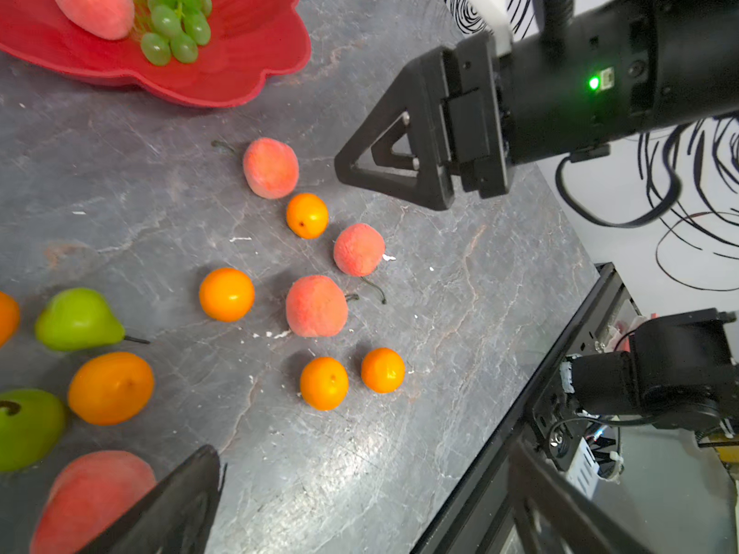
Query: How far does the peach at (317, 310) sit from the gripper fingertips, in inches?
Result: 4.7 in
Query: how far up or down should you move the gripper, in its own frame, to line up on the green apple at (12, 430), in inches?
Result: Down by 0.8 in
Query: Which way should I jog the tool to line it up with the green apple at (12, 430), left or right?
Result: Left
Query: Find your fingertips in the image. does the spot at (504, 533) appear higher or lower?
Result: Lower
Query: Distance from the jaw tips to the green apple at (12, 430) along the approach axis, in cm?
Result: 2.5 cm
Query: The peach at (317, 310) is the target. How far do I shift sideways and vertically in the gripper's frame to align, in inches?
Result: Left by 1.2 in; down by 0.8 in
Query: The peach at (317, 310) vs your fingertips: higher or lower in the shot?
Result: Higher
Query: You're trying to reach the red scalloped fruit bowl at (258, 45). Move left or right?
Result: Left
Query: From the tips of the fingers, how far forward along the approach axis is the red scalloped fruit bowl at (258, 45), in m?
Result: 0.271 m
